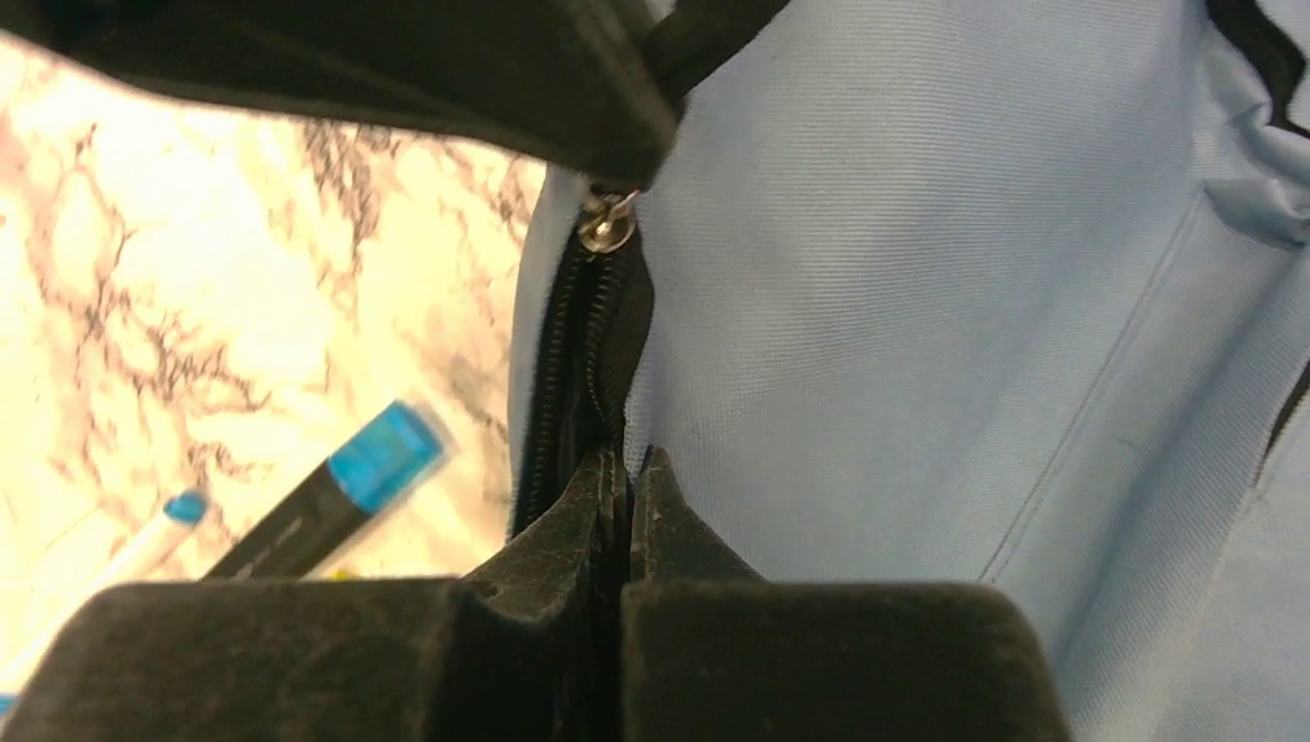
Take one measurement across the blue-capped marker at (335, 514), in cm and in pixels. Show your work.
Real span ≈ 2.8 cm
Endpoints: (305, 479), (357, 539)
Span in the image = sqrt((357 - 305)^2 + (539 - 479)^2) = 79 px
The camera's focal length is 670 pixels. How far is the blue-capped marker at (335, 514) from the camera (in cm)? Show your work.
Depth = focal length * real span / span in the image = 670 * 2.8 / 79 = 23.7 cm
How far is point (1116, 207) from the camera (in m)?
0.206
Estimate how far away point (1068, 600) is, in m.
0.195
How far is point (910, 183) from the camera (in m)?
0.183
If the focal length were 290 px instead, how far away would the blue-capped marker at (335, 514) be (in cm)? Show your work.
Depth = focal length * real span / span in the image = 290 * 2.8 / 79 = 10.3 cm
